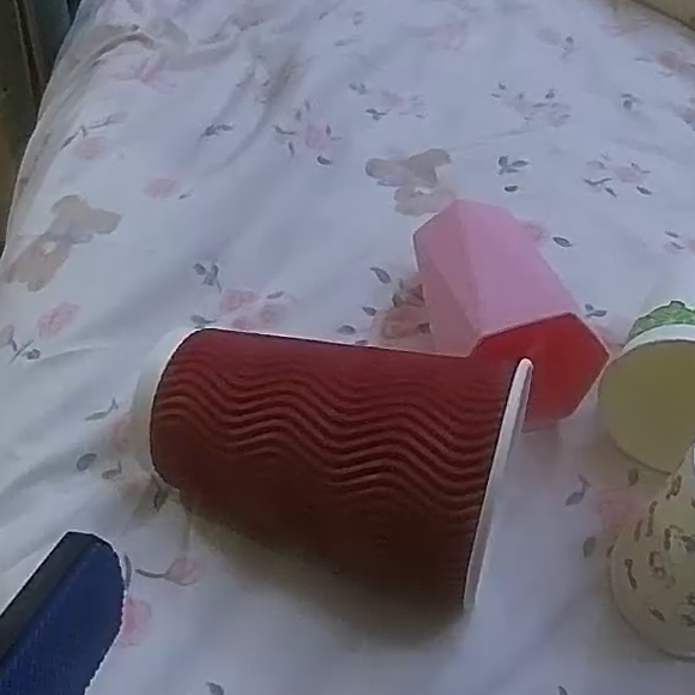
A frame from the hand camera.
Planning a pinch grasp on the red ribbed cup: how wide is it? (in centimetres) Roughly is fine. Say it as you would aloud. Seven centimetres.
